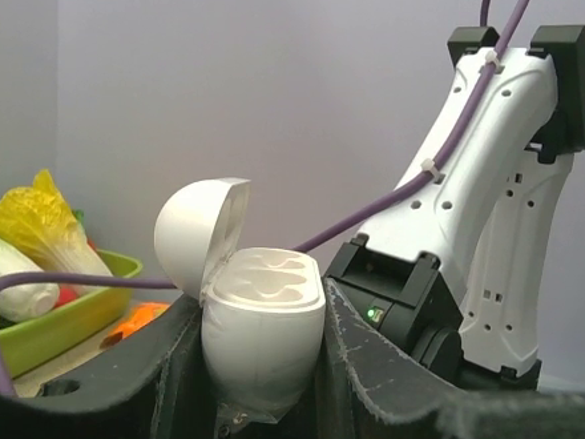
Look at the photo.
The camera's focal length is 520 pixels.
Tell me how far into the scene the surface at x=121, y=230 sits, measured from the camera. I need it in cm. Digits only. 94.2
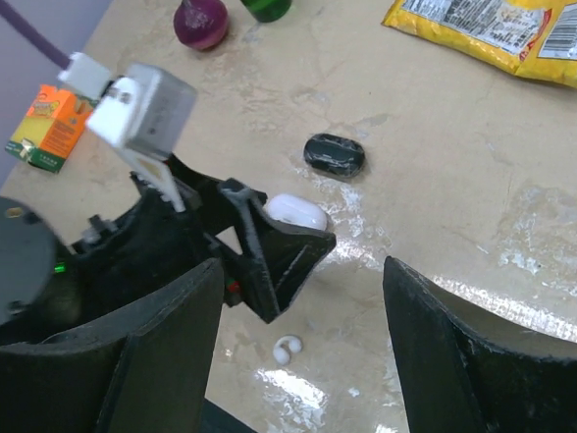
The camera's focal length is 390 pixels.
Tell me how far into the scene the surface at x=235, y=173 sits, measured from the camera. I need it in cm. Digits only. 45.8
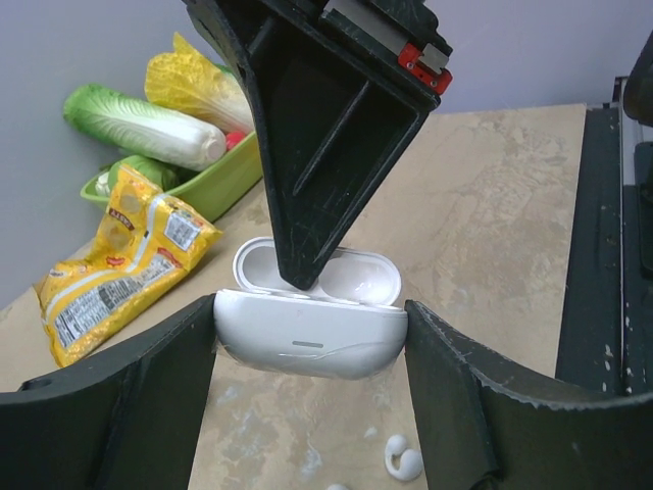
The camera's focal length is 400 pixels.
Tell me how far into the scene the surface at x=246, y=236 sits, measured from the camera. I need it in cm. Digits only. 52.9
